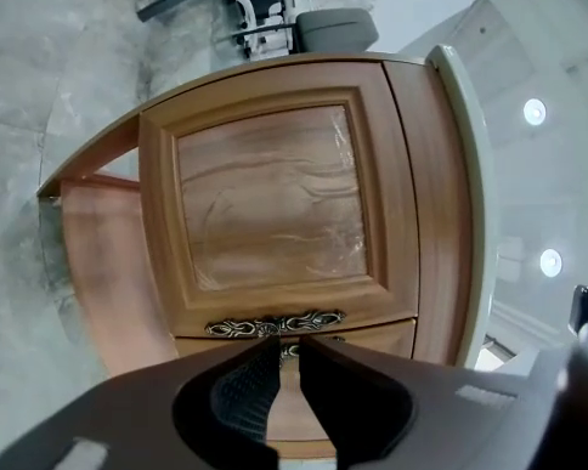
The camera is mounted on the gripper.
Input: Report the depth value at the spot at (x=317, y=182). In cm, please. Round it. Leave out the unit.
Output: 17
Input: the camera and the spot at (x=431, y=300) less than 30 cm apart? Reply YES or NO.
Output: YES
Input: how far is the spot at (x=431, y=300) from the spot at (x=191, y=344) in real life
In cm, please. Round it. Leave out the unit.
Output: 29
Input: What distance separates the spot at (x=238, y=187) from the camera (cm)? Round it. Leave out the unit.
Output: 18
